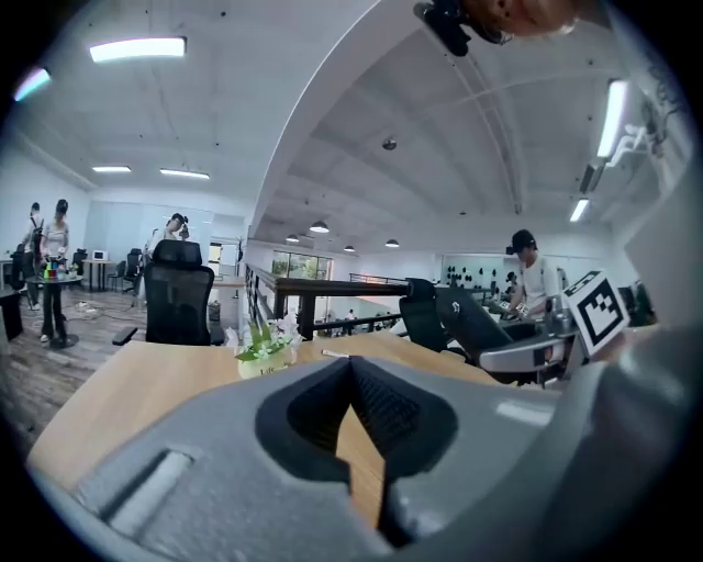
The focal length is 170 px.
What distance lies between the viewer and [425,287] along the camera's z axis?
1.125 m

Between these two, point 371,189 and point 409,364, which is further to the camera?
point 371,189

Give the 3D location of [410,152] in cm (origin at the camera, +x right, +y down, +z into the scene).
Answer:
(116.7, -245.1, 268.8)

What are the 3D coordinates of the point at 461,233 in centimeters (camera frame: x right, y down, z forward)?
(385.0, -151.3, 501.2)

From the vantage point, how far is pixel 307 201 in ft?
16.082

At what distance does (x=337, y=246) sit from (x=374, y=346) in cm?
654.6

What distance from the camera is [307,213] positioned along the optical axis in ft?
18.463

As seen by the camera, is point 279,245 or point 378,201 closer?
point 378,201

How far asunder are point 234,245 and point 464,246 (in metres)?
7.285

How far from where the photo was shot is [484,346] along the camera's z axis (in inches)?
6.53

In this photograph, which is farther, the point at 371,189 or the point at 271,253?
the point at 271,253

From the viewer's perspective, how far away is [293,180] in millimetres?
3843

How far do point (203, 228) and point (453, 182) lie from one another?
21.249 feet

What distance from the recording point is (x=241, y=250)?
405.7 centimetres

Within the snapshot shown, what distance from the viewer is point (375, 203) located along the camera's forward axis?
4.975 m

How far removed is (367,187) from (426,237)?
3089mm

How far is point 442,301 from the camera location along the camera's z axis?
21.0cm
